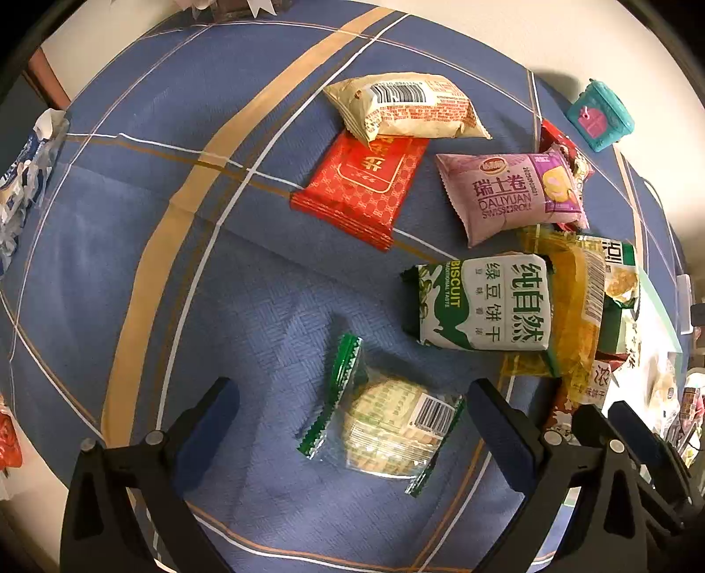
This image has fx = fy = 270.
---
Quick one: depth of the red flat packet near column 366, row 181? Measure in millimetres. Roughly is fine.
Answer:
141 millimetres
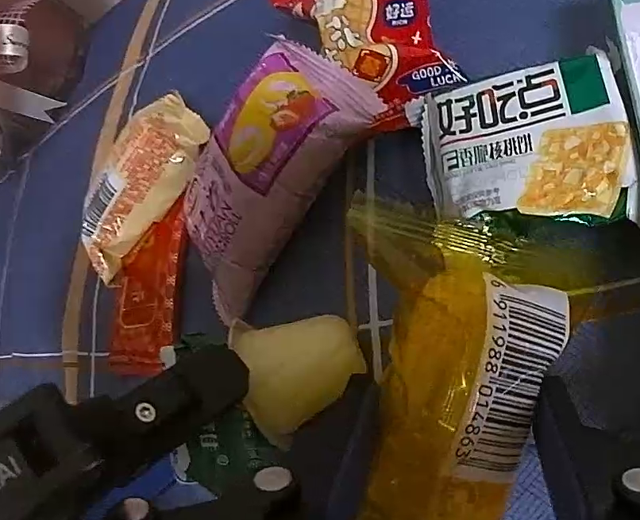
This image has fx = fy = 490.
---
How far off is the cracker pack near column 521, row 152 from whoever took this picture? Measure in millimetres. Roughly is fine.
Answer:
127 millimetres
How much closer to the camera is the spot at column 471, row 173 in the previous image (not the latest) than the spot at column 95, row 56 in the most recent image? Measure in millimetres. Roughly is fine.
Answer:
298 millimetres
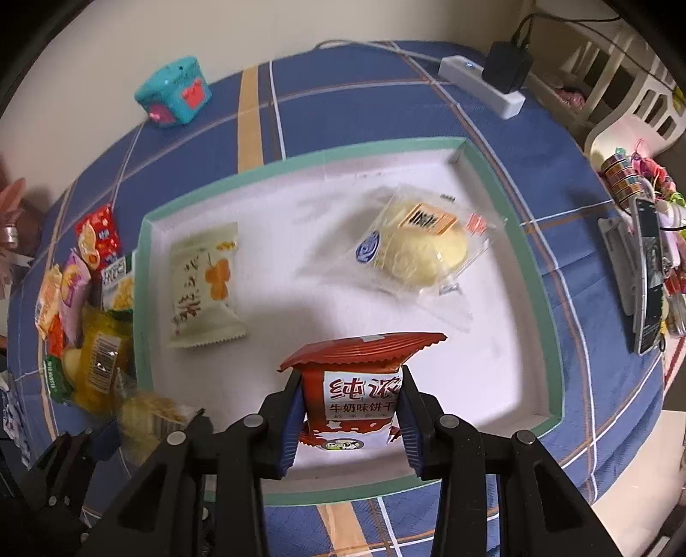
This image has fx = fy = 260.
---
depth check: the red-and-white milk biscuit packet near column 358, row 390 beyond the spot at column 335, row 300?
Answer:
no
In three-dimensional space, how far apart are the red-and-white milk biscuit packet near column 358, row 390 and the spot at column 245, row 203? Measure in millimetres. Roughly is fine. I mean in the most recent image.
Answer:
177 millimetres
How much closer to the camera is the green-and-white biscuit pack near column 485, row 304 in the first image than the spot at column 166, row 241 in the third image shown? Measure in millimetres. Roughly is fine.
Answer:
92 millimetres
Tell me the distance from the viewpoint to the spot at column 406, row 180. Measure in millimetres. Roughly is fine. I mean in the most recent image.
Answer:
196 millimetres
